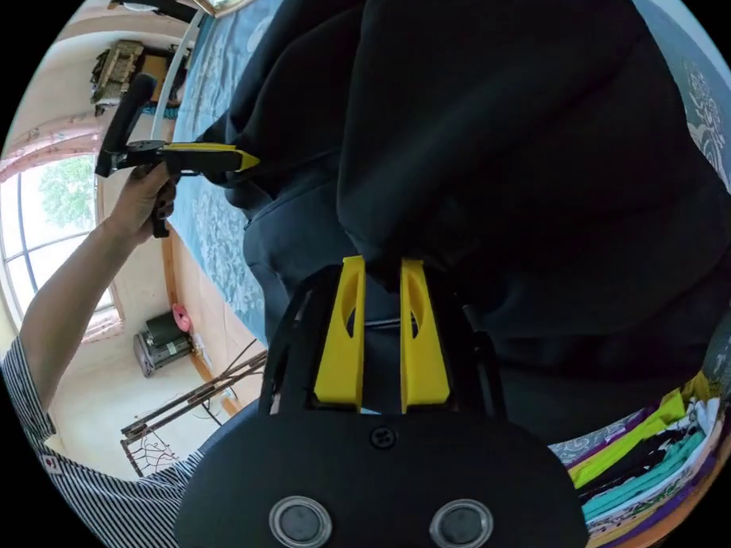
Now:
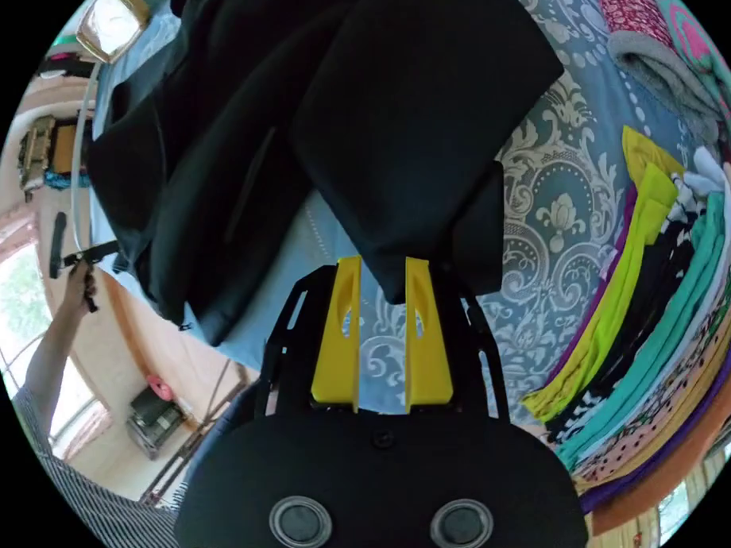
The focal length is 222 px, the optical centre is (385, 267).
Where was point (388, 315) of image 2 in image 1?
hidden
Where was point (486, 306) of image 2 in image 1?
hidden
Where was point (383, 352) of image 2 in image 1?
hidden
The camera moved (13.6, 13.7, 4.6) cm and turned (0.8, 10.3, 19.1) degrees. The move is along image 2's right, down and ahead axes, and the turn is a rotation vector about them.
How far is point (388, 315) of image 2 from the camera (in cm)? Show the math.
Same point in image 1: hidden, so can't triangulate
Depth ≈ 25.0 cm
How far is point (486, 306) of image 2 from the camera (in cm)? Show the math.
Same point in image 1: hidden, so can't triangulate
Depth ≈ 22.5 cm
